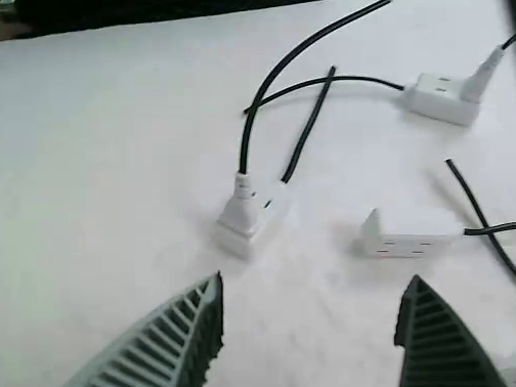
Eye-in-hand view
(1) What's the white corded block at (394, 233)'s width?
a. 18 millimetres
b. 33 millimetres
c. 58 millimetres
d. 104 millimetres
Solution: b
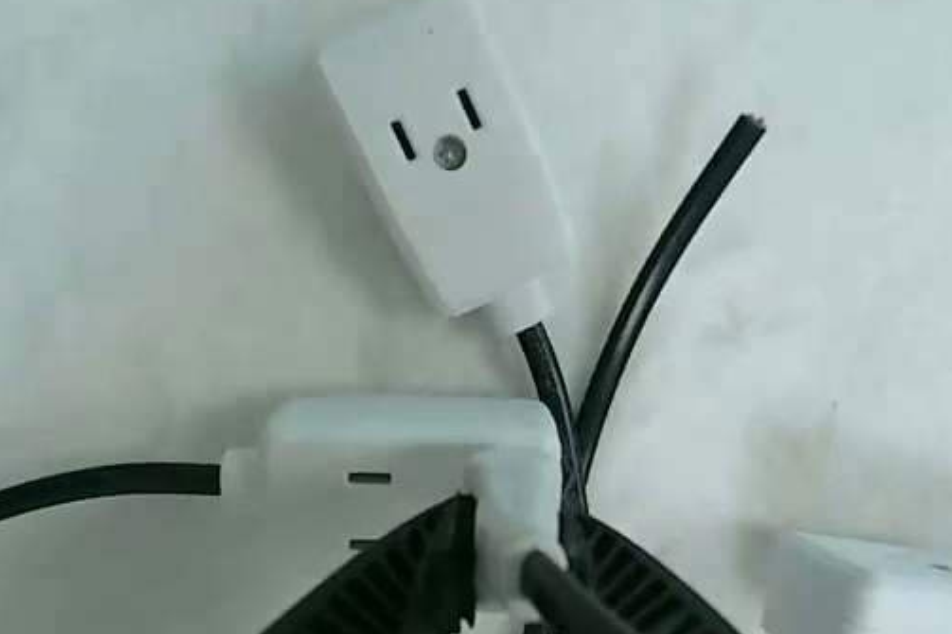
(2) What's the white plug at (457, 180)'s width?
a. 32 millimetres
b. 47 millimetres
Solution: a
